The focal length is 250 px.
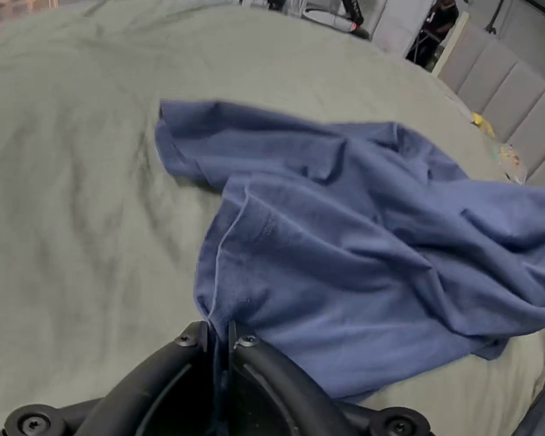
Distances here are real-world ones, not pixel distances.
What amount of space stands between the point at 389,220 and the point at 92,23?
2.083ft

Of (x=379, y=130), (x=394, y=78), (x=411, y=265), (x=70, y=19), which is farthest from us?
(x=394, y=78)

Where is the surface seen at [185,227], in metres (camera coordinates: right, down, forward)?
(-0.058, 0.006, 0.161)

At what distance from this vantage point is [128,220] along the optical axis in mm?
149

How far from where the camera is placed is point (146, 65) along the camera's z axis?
26.0 cm

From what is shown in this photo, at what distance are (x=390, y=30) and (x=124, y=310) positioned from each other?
11.470ft

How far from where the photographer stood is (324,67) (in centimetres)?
42.3

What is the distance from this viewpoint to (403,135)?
1.009ft

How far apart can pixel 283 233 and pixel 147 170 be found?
4.56 inches

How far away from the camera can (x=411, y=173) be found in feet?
0.83

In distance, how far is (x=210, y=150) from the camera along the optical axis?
19.2cm

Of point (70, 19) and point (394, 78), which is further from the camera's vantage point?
point (394, 78)

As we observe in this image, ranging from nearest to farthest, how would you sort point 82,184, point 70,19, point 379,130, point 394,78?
point 82,184 → point 379,130 → point 70,19 → point 394,78

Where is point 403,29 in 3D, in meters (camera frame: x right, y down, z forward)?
(1.569, -2.000, 2.058)

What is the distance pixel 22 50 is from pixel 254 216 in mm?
536

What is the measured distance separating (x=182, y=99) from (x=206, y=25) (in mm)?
329

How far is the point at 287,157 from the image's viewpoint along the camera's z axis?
20.4 cm

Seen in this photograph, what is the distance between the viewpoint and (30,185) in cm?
13.0

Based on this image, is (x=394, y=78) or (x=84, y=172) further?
(x=394, y=78)

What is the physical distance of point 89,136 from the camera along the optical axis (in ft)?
0.57

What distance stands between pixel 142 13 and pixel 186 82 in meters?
0.40

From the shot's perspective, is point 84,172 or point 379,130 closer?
point 84,172

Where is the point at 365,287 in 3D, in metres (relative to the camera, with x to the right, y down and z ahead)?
(0.067, 0.048, 0.168)
